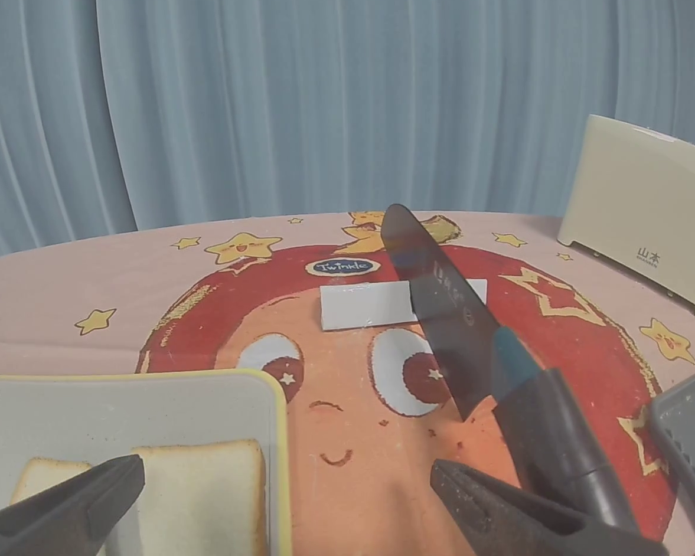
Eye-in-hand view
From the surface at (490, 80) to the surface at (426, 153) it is 29.9 centimetres.
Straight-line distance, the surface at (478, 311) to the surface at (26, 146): 127.7 centimetres.
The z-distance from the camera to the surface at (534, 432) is 7.8 centimetres.
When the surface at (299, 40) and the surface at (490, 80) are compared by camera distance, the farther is the surface at (490, 80).
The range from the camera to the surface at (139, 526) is 7.6 centimetres.
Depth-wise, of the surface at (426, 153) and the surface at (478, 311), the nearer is the surface at (478, 311).
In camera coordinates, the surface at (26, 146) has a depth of 63.1 centimetres.
